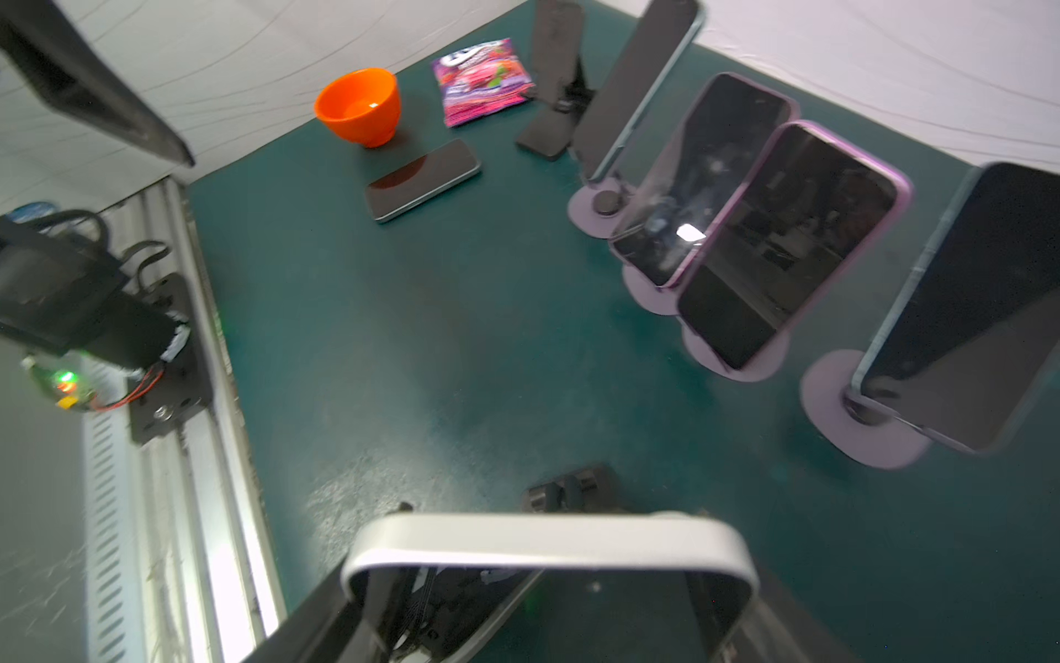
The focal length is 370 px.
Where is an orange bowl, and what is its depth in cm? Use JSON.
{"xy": [370, 86], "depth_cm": 52.8}
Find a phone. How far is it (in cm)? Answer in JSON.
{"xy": [450, 164], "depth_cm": 48.1}
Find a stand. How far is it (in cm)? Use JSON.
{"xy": [881, 443], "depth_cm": 27.1}
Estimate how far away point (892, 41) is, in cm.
39.3
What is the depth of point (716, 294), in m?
0.269
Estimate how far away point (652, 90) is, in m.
0.297
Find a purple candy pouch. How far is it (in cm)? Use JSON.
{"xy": [483, 79], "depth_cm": 53.3}
